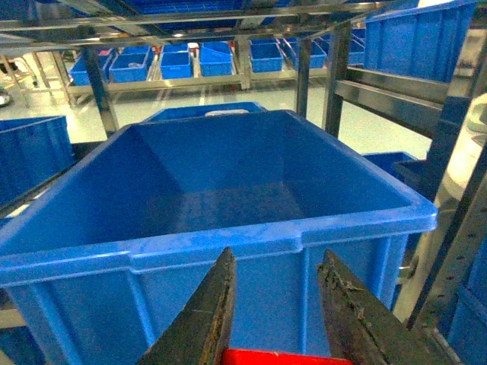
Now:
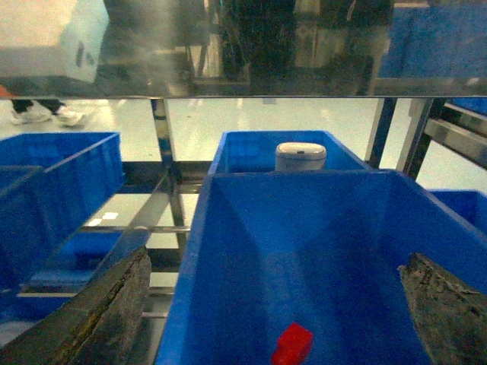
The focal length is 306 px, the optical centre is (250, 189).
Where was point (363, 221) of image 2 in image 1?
[266, 158]
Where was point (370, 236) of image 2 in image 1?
[275, 171]
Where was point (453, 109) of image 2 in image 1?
[354, 71]
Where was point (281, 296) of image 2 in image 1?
[192, 218]
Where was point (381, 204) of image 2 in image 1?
[279, 141]
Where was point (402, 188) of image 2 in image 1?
[288, 122]
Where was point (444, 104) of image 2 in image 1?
[347, 67]
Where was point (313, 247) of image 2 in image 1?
[228, 185]
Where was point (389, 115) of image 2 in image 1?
[307, 83]
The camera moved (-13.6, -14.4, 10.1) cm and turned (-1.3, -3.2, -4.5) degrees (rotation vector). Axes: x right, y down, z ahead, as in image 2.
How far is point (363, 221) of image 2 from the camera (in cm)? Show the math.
Match in image 1: (266, 158)
Lens distortion: small
With the camera's turn undone = (266, 158) rotated by (1.3, 3.2, 4.5) degrees = (286, 153)
Shift in x = 286 - 363 = -77 px
Pixels from centre = 286 - 250 = 36 px
Depth = (focal length * move right - pixels from centre * move ahead) / shift = (306 * (-13.6) - 36 * 10.1) / (-77) = (-4161.6 - 363.6) / (-77) = -4525.2 / (-77) = 58.8 cm
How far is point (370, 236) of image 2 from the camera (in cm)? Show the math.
Match in image 1: (275, 171)
Lens distortion: small
With the camera's turn undone = (275, 171) rotated by (1.3, 3.2, 4.5) degrees = (294, 167)
Shift in x = 294 - 370 = -76 px
Pixels from centre = 294 - 250 = 44 px
Depth = (focal length * move right - pixels from centre * move ahead) / shift = (306 * (-13.6) - 44 * 10.1) / (-76) = (-4161.6 - 444.4) / (-76) = -4606 / (-76) = 60.6 cm
